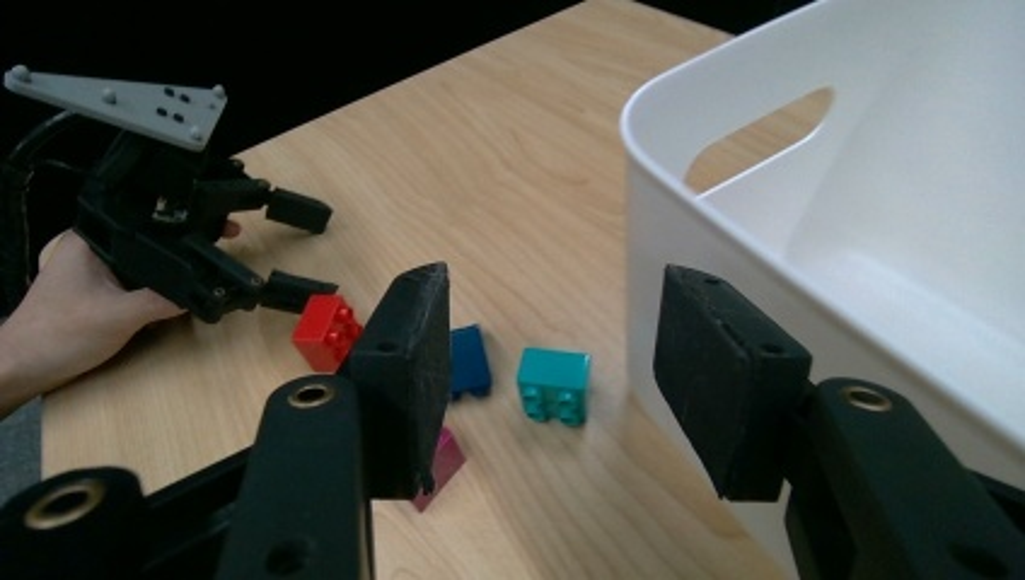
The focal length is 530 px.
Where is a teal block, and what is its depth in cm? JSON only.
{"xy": [552, 385], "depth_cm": 23.4}
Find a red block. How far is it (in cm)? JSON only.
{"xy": [327, 329], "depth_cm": 27.6}
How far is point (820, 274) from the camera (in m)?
0.28
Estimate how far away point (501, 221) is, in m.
0.36
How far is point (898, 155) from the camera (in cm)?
24.3
